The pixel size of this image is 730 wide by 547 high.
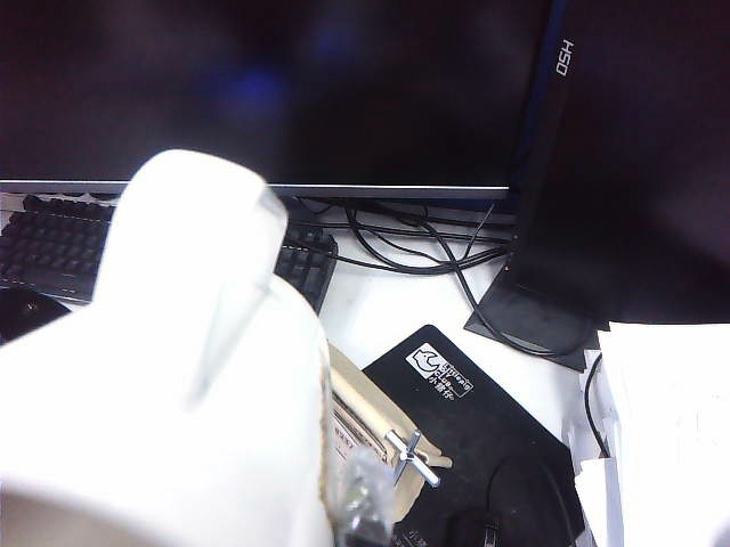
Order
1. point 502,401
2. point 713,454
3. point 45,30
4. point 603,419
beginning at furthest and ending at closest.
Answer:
1. point 502,401
2. point 603,419
3. point 45,30
4. point 713,454

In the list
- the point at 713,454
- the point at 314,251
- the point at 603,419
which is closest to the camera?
the point at 713,454

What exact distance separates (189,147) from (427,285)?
0.319 meters

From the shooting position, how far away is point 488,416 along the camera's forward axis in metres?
0.539

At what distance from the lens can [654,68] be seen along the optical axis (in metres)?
0.375

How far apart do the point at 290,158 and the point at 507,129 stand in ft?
0.710

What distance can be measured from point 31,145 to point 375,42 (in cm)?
36.6

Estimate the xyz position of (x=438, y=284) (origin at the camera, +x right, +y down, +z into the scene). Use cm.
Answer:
(8.5, 1.6, 65.7)

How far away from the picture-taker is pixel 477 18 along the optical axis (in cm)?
42.0

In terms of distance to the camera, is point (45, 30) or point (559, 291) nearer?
point (45, 30)

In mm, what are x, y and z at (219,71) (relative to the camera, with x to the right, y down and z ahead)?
(-135, -178, 462)

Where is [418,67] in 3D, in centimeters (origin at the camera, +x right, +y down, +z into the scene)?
(4.0, -17.8, 45.3)

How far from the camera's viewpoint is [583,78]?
401mm

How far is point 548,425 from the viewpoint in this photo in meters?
0.532

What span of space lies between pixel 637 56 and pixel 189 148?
1.330 ft

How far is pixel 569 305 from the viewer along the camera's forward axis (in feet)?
1.976

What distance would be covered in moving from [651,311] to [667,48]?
28.8 cm

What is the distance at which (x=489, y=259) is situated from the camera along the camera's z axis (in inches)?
26.53

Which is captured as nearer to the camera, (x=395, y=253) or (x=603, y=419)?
(x=603, y=419)

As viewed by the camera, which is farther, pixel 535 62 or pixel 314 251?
pixel 314 251

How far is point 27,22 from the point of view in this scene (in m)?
0.432

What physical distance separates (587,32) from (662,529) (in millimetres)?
355

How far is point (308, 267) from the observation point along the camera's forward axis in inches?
24.18
